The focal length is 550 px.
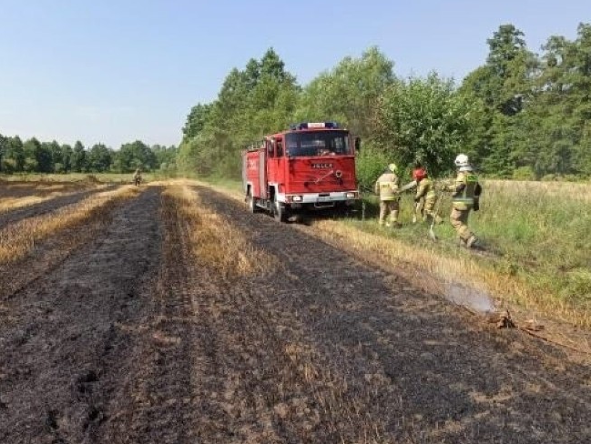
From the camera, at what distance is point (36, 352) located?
203 inches

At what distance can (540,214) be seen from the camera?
14079mm

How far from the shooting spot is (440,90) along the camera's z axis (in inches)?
994

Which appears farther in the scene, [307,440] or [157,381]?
[157,381]

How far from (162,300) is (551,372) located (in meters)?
4.63

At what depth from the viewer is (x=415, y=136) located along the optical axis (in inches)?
987

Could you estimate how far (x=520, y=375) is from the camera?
4.58m

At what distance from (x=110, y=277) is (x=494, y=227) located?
9129mm

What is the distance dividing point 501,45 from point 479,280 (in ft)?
265

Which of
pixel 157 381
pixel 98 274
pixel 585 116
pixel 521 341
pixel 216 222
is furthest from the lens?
pixel 585 116

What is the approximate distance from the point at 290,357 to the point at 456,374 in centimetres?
143

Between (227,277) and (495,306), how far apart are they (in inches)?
154

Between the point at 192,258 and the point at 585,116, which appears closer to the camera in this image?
the point at 192,258

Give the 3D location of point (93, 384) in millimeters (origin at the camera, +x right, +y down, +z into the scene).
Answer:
(-1626, 1306, 4381)

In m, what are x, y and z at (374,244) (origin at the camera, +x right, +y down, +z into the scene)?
(1.64, 0.46, 11.44)

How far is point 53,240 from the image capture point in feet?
41.4

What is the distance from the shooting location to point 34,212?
20547mm

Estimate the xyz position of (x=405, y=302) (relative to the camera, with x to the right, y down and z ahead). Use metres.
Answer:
(1.39, 1.02, 6.97)

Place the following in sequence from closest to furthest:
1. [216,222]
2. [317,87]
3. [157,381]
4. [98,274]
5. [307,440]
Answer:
1. [307,440]
2. [157,381]
3. [98,274]
4. [216,222]
5. [317,87]

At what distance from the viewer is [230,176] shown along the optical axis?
58.2m

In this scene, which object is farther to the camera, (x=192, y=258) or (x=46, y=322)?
(x=192, y=258)

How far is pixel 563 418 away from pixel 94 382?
3.52 meters

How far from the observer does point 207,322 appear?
614 cm
